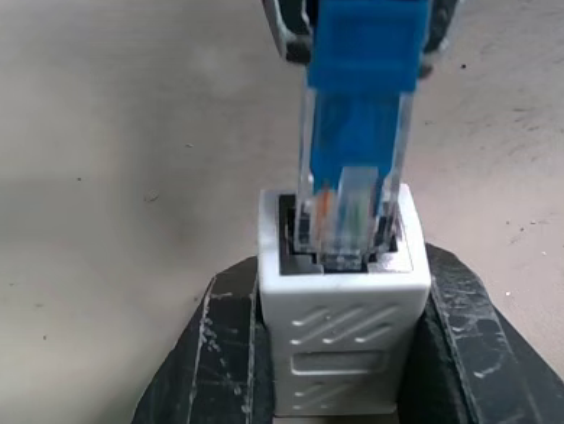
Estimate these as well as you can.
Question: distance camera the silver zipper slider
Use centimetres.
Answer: I can't find the silver zipper slider in this picture.

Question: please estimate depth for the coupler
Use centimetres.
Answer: 7.4 cm

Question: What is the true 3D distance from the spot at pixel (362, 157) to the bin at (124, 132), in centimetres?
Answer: The camera can't see the bin from here.

